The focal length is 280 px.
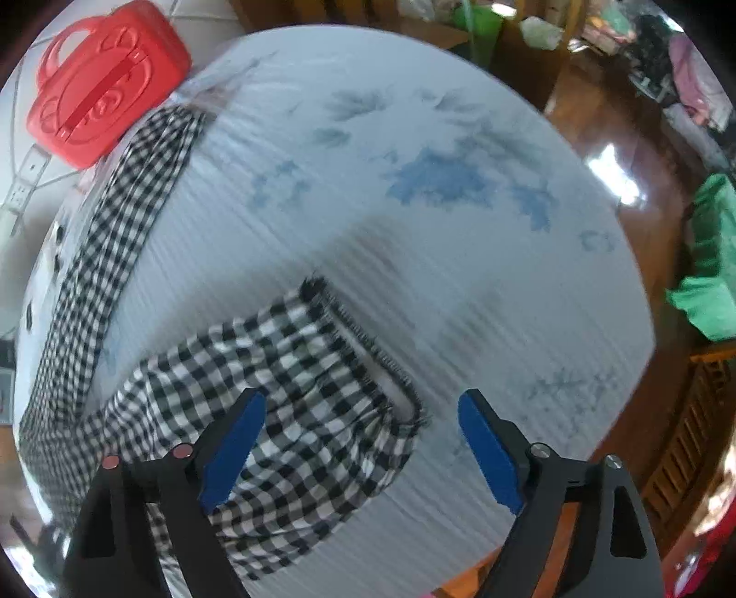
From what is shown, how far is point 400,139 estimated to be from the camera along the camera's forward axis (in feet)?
0.670

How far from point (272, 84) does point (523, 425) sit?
0.421 m

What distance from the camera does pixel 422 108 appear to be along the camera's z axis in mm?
208

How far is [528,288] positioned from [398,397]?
113mm

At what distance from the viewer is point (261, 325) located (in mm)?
186

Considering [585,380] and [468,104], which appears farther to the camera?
[468,104]

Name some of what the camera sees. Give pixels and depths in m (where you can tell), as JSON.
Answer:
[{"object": "red plastic box", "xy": [101, 77]}, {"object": "cloth", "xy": [294, 391], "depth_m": 0.175}]

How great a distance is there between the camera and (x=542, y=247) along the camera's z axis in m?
0.172

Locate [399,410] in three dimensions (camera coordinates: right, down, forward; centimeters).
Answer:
(2.3, 5.9, 16.7)

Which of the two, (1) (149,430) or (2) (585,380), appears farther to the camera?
(1) (149,430)

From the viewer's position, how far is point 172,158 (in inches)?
9.65

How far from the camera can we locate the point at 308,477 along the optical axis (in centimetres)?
16.3

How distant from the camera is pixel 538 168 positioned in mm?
182

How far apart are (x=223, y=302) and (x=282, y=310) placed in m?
0.055

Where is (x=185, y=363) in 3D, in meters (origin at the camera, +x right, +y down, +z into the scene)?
(-0.136, 0.038, 0.186)

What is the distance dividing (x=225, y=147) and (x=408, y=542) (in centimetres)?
38.7

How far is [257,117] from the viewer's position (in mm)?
237

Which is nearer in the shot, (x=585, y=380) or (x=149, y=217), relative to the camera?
(x=585, y=380)
